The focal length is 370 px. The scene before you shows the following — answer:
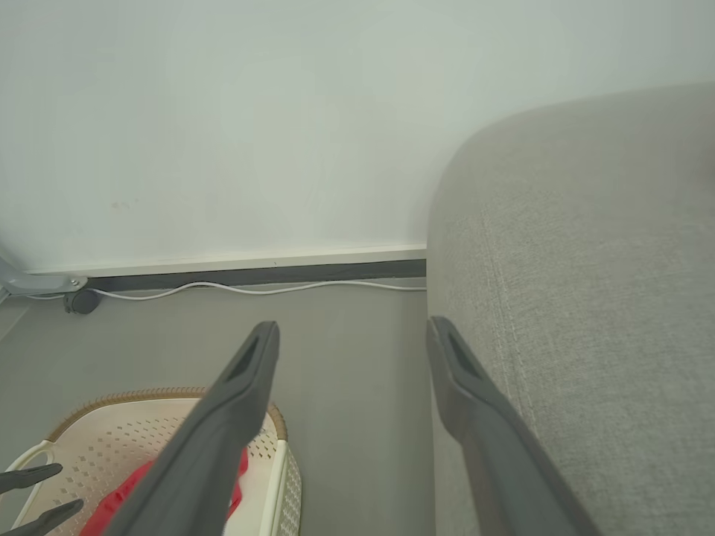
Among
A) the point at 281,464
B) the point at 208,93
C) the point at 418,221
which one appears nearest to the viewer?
the point at 281,464

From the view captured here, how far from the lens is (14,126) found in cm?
58.6

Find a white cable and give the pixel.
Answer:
(261, 292)

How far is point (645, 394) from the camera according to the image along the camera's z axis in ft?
0.428

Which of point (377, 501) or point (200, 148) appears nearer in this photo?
point (377, 501)

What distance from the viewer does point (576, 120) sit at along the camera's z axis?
299 millimetres

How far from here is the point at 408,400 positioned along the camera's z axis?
523 millimetres

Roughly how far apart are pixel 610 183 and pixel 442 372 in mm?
199

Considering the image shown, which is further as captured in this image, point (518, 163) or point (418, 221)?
point (418, 221)

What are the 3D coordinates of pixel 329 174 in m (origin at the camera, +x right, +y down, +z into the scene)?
(-0.045, -0.148, 0.595)

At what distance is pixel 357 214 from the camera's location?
644 millimetres

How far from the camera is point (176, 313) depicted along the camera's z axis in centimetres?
74.8

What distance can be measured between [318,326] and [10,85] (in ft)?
1.989

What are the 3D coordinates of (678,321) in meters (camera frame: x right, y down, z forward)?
(0.128, 0.021, 0.144)

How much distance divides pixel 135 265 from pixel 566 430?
0.861 meters

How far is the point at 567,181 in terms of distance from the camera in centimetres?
23.9

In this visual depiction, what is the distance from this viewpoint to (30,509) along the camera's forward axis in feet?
1.141

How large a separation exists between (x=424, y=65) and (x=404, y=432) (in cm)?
47.9
